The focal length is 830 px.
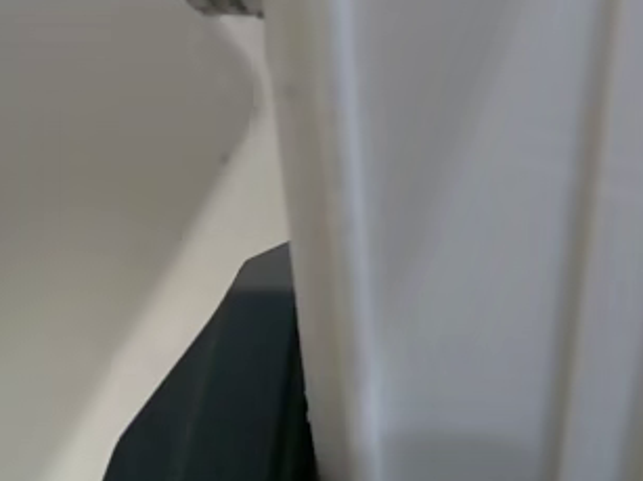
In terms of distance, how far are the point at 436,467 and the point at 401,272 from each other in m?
0.015

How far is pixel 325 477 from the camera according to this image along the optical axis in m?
0.063

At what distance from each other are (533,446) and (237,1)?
1.54 inches

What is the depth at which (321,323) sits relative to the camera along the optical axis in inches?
2.29

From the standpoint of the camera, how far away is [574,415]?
0.189ft

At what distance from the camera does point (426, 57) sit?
2.14 inches

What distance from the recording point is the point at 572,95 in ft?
0.175

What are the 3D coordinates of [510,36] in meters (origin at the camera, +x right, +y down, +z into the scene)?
(0.012, -0.014, 0.053)

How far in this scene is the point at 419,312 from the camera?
0.188 feet

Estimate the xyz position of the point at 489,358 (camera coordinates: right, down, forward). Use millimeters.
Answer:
(12, 8, 57)

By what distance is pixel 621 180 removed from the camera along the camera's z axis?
0.178ft

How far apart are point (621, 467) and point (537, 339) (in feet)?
0.038

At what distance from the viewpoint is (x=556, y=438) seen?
58 mm

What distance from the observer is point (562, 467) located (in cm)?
5.9

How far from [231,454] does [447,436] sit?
0.016 m

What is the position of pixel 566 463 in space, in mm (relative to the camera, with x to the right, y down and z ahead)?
(18, 16, 59)
